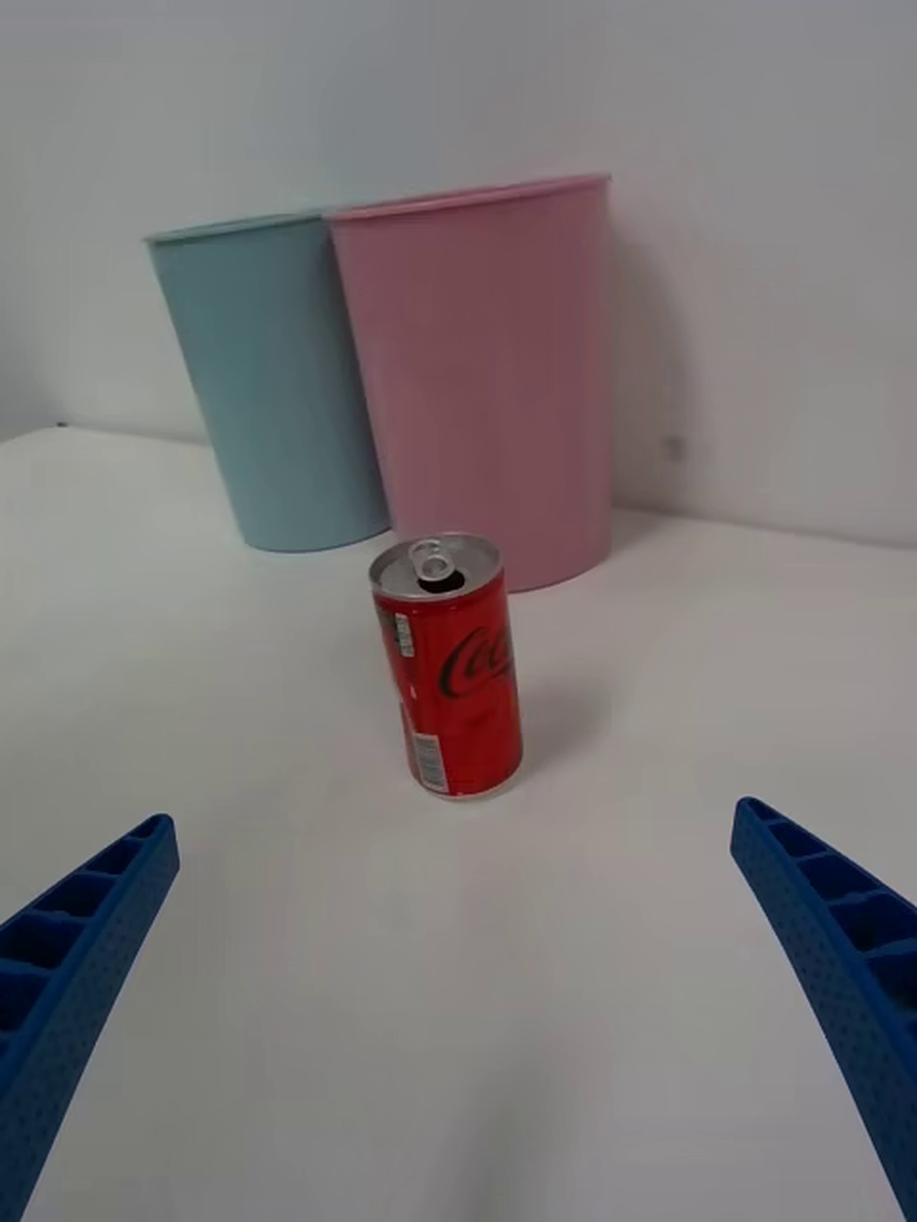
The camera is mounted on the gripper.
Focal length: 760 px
Operator: how wide is the can, more than 2 cm? Return a boolean.
Robot: true
Operator: Give the true size of the can along its longest axis.
Robot: around 11.1 cm
